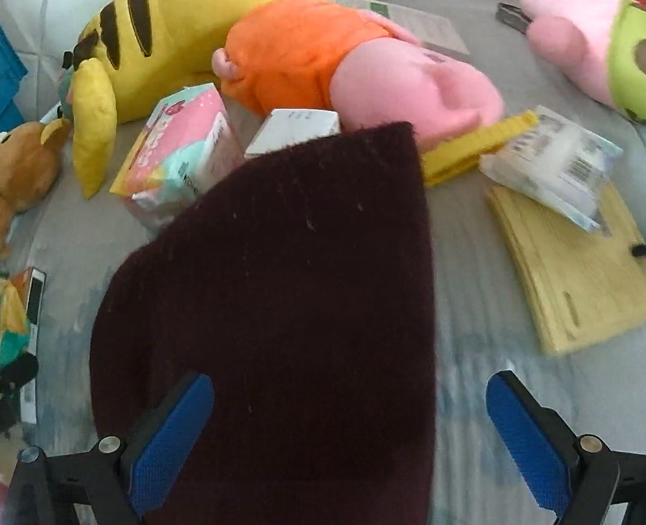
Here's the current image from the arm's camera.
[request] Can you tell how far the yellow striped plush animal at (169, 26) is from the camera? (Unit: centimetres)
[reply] Approximately 21.7 cm.
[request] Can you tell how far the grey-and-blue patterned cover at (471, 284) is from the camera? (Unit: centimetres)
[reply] Approximately 15.8 cm.
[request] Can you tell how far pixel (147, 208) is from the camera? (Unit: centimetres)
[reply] Approximately 14.9 cm.
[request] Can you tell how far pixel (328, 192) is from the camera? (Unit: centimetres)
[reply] Approximately 11.5 cm.
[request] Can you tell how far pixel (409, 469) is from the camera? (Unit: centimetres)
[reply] Approximately 10.4 cm.
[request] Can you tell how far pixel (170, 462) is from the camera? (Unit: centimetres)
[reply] Approximately 7.5 cm.
